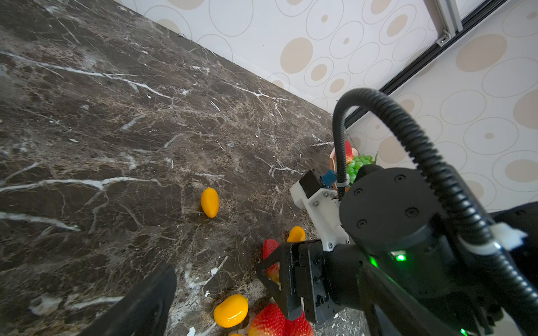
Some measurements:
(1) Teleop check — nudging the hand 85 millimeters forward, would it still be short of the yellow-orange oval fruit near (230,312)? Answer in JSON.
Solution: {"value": false}
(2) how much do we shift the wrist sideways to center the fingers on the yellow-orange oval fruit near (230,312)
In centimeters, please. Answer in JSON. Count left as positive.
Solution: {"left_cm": 3.8}
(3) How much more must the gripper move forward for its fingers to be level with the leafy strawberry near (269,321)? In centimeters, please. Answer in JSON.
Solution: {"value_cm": 5.7}
